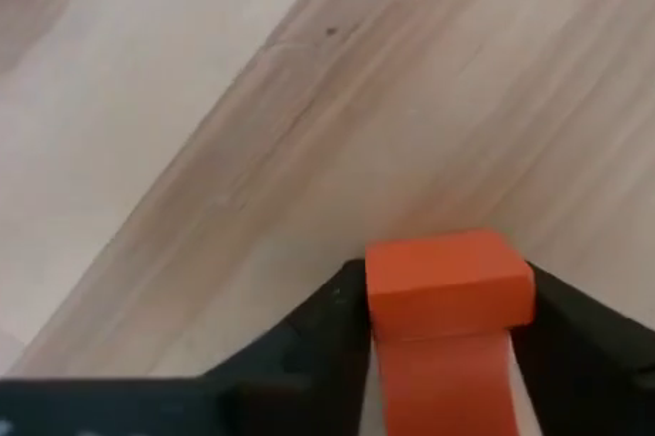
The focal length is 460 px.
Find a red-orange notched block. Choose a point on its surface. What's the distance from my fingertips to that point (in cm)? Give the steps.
Where the fingertips would meet: at (434, 283), depth ≈ 11.0 cm
Red-orange notched block: at (449, 281), depth ≈ 8.0 cm
Ahead = object depth − fingertip depth = 8.0 − 11.0 = -3.0 cm
Right of the fingertips ≈ 0.0 cm
Down from the fingertips ≈ -0.5 cm
Distance = √(ahead² + right² + down²) = √((-3.0)² + 0.0² + (-0.5)²) = 3.0 cm
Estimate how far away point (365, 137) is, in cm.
10.0
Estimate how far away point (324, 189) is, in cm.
10.2
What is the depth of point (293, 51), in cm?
9.5
